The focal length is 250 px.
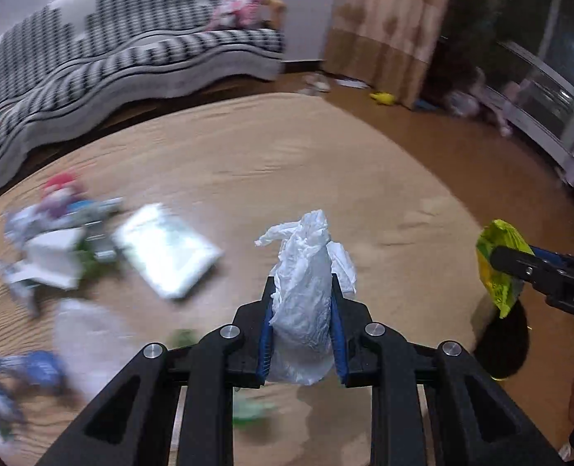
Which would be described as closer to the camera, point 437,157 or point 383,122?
point 437,157

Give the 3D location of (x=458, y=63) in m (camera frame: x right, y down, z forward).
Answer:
(1.518, -1.503, 1.494)

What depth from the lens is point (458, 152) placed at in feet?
4.257

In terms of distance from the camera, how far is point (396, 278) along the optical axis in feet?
0.730

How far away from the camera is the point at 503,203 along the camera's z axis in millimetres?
1047

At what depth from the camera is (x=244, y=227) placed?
247 mm

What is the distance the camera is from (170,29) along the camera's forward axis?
876 millimetres

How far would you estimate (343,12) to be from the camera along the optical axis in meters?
1.428

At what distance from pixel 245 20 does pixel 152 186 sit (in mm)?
975

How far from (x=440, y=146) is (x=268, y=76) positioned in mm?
1107

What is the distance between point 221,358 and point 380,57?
212.3 centimetres

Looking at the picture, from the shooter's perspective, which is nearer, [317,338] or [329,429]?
[317,338]

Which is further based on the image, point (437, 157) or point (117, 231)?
point (437, 157)

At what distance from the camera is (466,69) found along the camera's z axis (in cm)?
153.1

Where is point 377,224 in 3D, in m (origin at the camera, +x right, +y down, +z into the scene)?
(0.098, -0.009, 0.262)

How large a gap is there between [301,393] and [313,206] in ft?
0.608

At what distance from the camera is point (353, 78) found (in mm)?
1793

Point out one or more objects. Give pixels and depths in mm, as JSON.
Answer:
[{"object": "wooden table", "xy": [298, 158], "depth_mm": 322}, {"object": "crumpled white tissue", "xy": [304, 278], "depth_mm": 98}]
